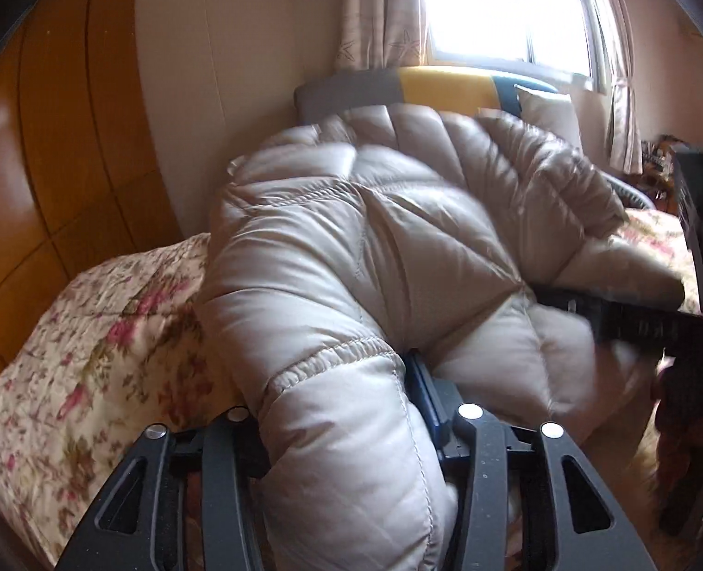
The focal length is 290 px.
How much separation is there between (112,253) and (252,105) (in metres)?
0.85

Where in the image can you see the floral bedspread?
(78, 331)

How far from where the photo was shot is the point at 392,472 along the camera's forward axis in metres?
0.06

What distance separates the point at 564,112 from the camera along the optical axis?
723mm

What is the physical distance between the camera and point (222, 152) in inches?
44.59

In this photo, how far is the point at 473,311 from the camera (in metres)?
0.12

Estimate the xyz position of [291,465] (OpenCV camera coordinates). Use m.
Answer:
(-0.016, 0.046, 0.062)

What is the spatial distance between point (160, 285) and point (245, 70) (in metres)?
1.11

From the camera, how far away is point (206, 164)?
1.16 m

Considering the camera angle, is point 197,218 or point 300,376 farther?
point 197,218

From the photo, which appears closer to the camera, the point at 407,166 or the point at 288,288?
the point at 288,288

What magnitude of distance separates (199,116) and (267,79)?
363mm

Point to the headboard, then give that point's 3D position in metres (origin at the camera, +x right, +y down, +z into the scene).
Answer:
(442, 84), at (0.326, -0.726, 0.812)

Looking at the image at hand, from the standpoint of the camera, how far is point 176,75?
34.78 inches

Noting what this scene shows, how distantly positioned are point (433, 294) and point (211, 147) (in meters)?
1.38

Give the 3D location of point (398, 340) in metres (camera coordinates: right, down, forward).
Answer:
(0.019, 0.022, 0.113)

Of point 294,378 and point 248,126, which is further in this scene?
point 248,126

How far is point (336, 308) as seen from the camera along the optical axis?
99mm

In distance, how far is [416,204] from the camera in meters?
0.12
